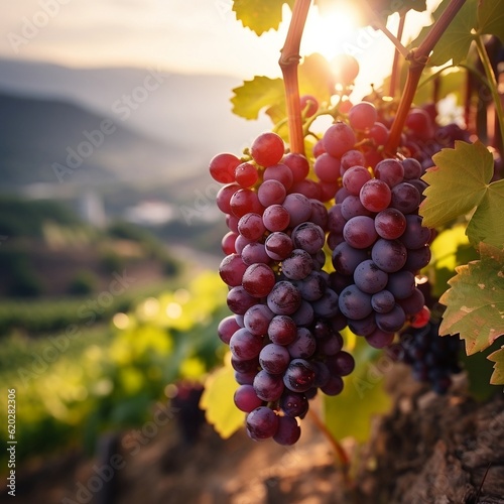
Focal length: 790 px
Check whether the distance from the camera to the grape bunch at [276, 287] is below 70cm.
Yes
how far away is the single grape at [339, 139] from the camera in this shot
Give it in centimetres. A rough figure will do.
45
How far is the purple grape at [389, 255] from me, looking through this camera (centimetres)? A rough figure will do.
42
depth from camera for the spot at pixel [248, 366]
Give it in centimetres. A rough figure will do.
44
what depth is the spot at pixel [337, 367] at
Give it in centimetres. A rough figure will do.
45
